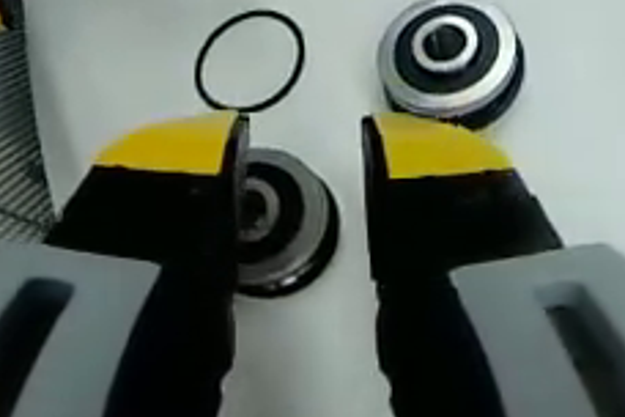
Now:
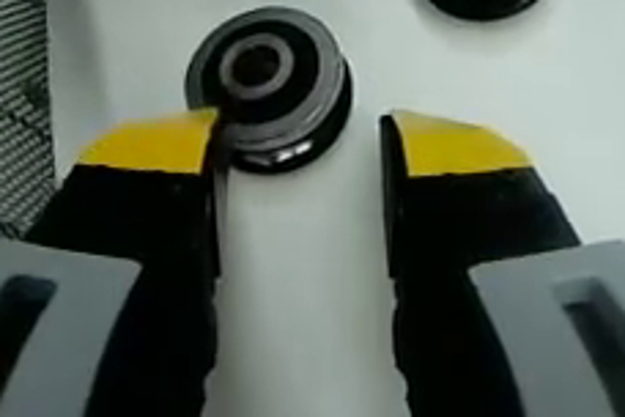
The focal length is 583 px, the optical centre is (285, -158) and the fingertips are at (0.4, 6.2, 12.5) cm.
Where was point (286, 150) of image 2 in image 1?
[282, 281]
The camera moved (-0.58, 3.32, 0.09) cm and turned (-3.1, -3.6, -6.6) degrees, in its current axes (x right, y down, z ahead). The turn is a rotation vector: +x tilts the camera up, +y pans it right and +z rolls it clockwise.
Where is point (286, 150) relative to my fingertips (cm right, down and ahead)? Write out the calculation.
Match in image 1: (282, 281)
Lens distortion: too large to triangulate
Depth ≈ 12.4 cm
Right of the camera ≈ 0.0 cm
Down from the camera ≈ 7.3 cm
From the fingertips = (right, down, depth) - fingertips = (0.0, 7.3, 12.4) - (0.4, 6.2, 12.5) = (-0.4, 1.1, -0.1) cm
Between the fingers? maybe
